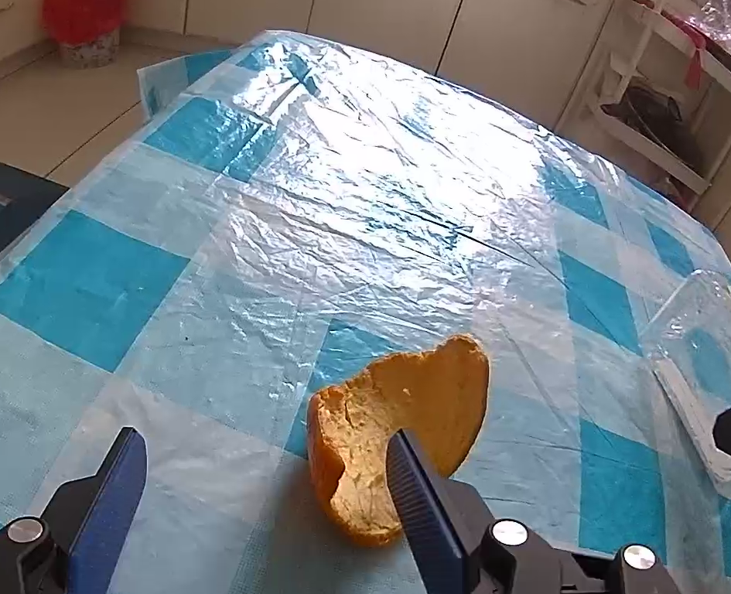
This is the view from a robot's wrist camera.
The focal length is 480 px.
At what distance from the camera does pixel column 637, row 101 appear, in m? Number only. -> 0.992
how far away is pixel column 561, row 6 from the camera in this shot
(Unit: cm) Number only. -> 98.3
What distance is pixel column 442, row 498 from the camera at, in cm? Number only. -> 8.8
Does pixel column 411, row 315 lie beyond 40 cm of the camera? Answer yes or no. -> No
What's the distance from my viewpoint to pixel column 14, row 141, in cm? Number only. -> 79.9
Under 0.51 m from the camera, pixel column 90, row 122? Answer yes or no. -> No
